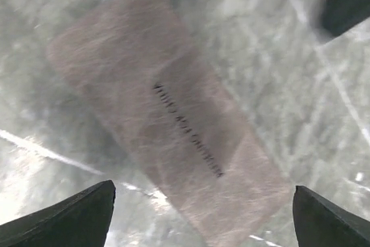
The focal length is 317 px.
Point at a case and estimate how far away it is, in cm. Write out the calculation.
Pixel: (176, 151)
Opposite edges: (91, 11), (268, 219)
Apparent size = √((268 − 91)² + (219 − 11)²) = 273 px
Real size ≈ 15.9 cm
Distance from the camera = focal length × real size ÷ apparent size = 317 × 15.9 ÷ 273 = 18.5 cm
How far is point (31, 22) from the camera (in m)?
0.170
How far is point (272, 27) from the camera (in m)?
0.219
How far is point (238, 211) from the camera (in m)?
0.201
